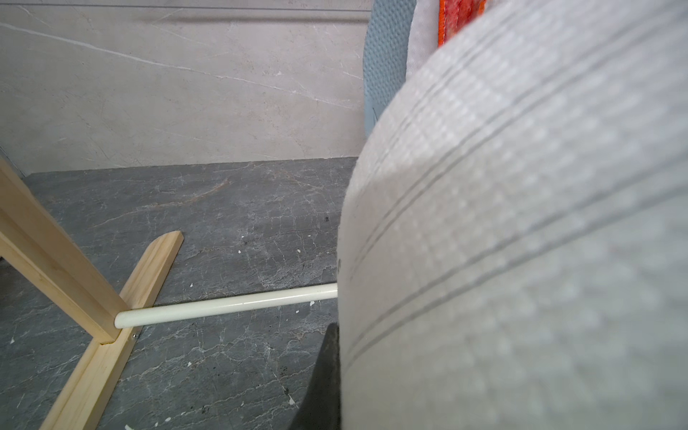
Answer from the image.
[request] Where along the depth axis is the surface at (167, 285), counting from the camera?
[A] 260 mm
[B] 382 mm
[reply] A
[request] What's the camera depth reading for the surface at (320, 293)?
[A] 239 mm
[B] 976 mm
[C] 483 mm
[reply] A
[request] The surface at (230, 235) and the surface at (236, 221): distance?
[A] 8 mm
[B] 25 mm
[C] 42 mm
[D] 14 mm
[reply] B
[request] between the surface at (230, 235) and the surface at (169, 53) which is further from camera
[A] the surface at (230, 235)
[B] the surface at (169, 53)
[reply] B
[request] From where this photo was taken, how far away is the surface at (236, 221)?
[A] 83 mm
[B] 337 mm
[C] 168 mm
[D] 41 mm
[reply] B
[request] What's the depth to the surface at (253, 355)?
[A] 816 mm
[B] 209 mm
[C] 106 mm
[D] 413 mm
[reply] B
